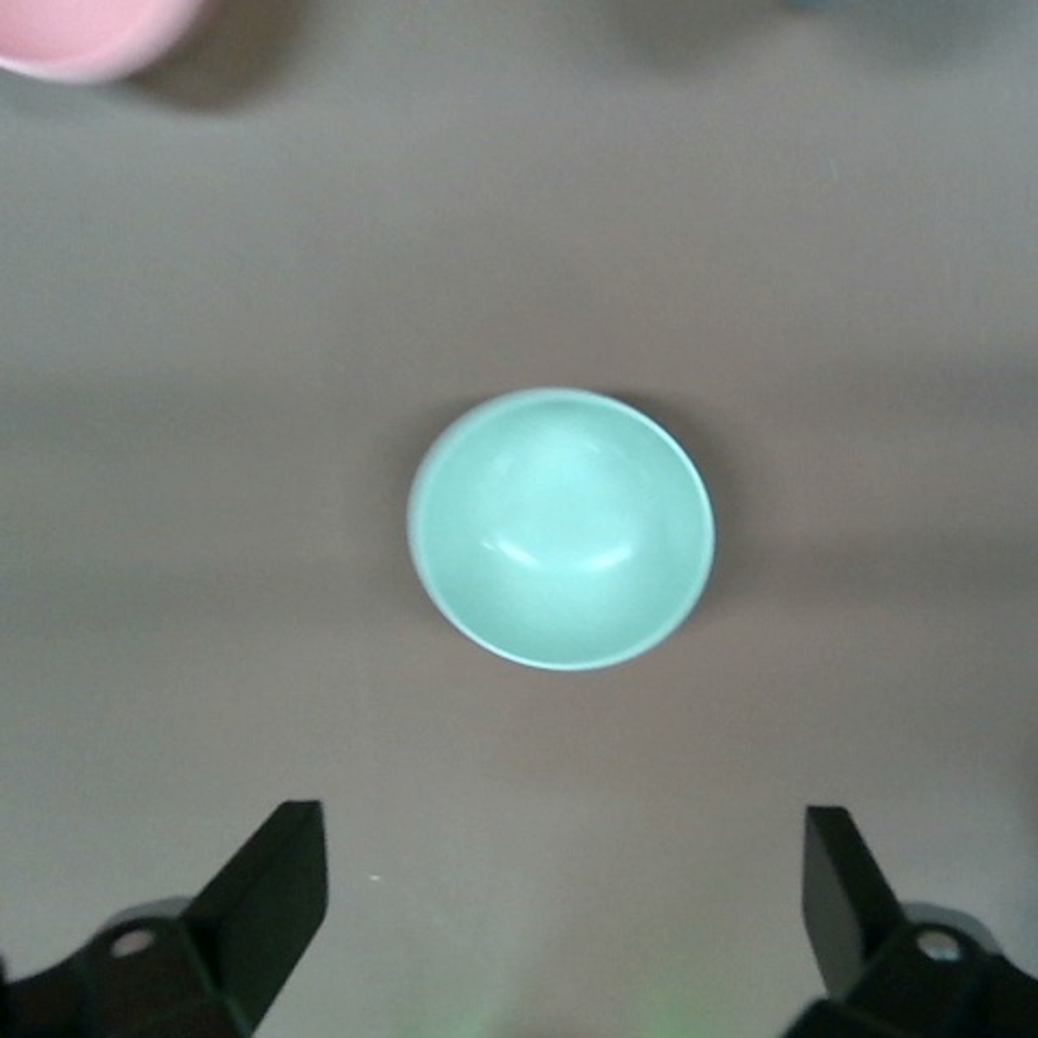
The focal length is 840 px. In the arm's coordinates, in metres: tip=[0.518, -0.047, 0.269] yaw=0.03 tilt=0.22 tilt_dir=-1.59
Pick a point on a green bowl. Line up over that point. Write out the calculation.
Green bowl: at (559, 513)
Going straight down, the gripper lands at: (606, 464)
Gap right in the image ≈ -0.025 m
Gap up in the image ≈ -0.026 m
Image right, in the arm's axes = (cos(yaw), sin(yaw)) = (cos(0.03), sin(0.03)) = (1.000, 0.030)
Image up, in the arm's axes = (-sin(yaw), cos(yaw)) = (-0.030, 1.000)
Move = gap right × image right + gap up × image up = -0.025 × (1.000, 0.030) + (-0.026) × (-0.030, 1.000) = (-0.024, -0.027) m
Goal = tip + move = (0.518, -0.047) + (-0.024, -0.027) = (0.494, -0.074) m
Length of the move = √((-0.024)² + (-0.027)²) = 0.036 m
Lined up to begin with (within 0.02 m)? 0.036 ≥ 0.02, so no
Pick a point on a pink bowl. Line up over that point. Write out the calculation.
Pink bowl: at (72, 42)
Going straight down, the gripper lands at: (606, 464)
Gap right in the image ≈ -0.210 m
Gap up in the image ≈ 0.185 m
Image right, in the arm's axes = (cos(yaw), sin(yaw)) = (cos(0.03), sin(0.03)) = (1.000, 0.030)
Image up, in the arm's axes = (-sin(yaw), cos(yaw)) = (-0.030, 1.000)
Move = gap right × image right + gap up × image up = -0.210 × (1.000, 0.030) + 0.185 × (-0.030, 1.000) = (-0.216, 0.179) m
Goal = tip + move = (0.518, -0.047) + (-0.216, 0.179) = (0.302, 0.132) m
Length of the move = √((-0.216)² + 0.179²) = 0.281 m
Lined up to begin with (within 0.02 m)? 0.281 ≥ 0.02, so no
